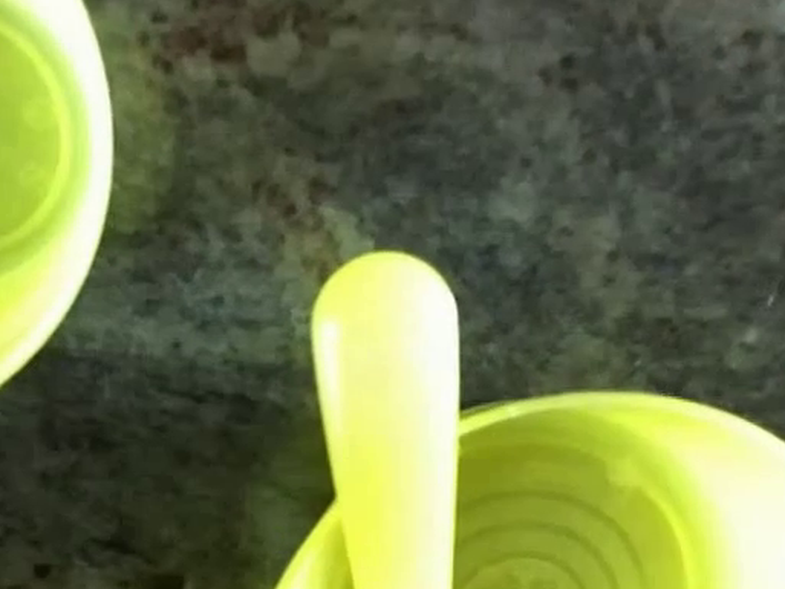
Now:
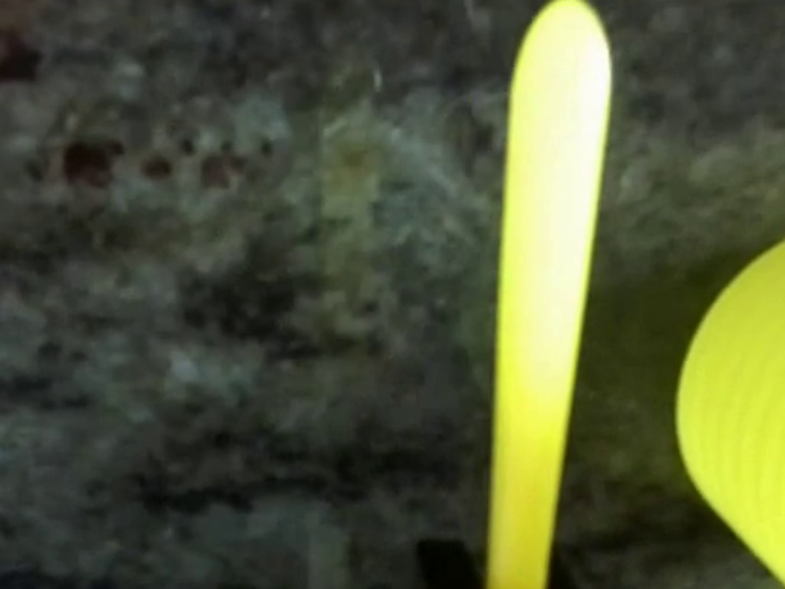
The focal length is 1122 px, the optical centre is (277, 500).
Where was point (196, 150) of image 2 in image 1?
out of view
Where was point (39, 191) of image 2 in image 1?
out of view
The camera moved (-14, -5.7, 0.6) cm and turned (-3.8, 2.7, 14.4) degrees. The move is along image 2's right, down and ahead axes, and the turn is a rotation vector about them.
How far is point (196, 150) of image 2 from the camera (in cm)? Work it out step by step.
In image 1: out of view, so can't triangulate
Depth ≈ 17.0 cm
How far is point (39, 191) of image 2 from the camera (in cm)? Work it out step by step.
In image 1: out of view, so can't triangulate
Depth ≈ 16.9 cm
